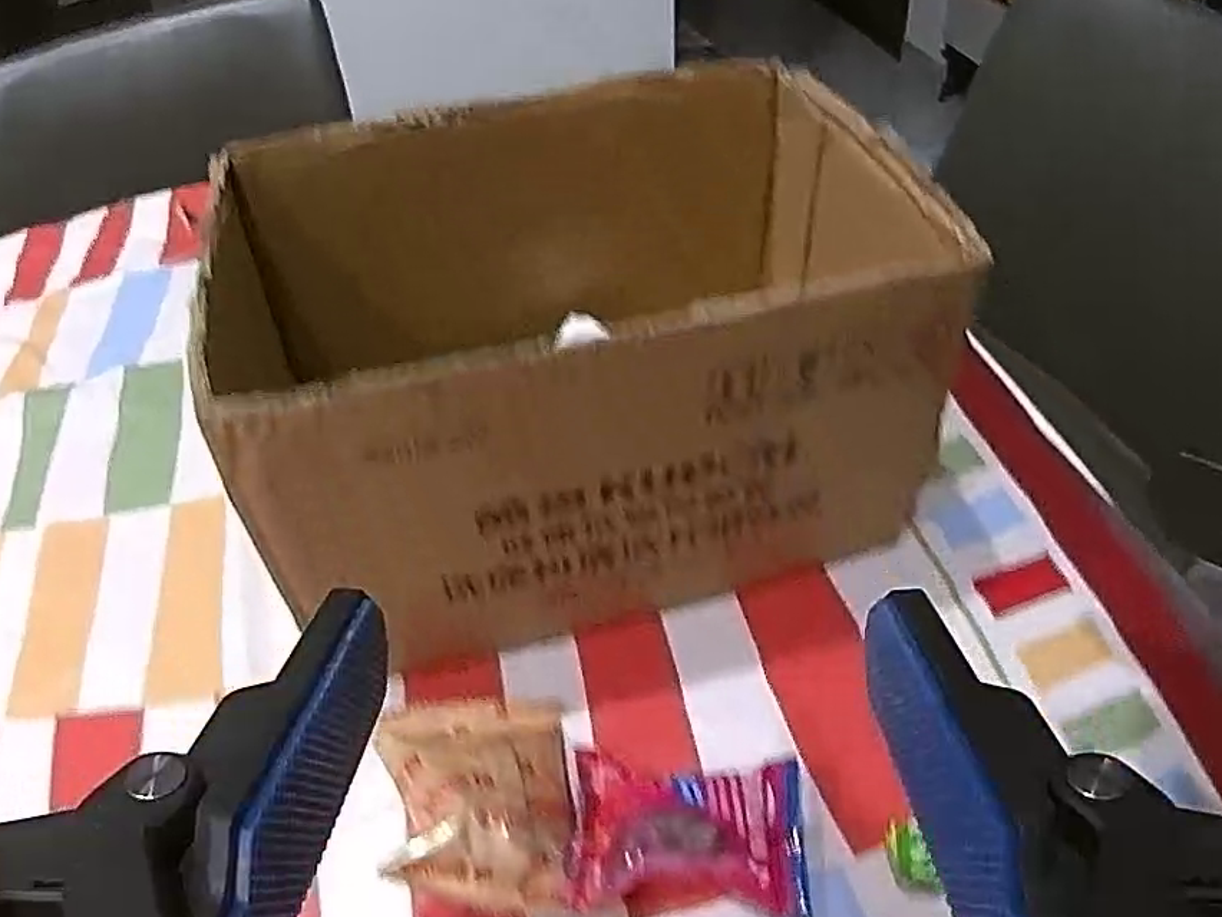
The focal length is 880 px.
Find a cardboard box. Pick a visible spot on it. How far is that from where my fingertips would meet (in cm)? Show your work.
Where the fingertips would meet: at (622, 608), depth ≈ 13.1 cm
Cardboard box: at (408, 441), depth ≈ 22.5 cm
Ahead = object depth − fingertip depth = 22.5 − 13.1 = 9.4 cm
Right of the fingertips ≈ -5.6 cm
Down from the fingertips ≈ -1.8 cm
Distance = √(ahead² + right² + down²) = √(9.4² + (-5.6)² + (-1.8)²) = 11.1 cm
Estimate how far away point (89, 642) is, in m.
0.31
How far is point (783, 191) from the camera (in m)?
0.37
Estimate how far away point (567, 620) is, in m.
0.31
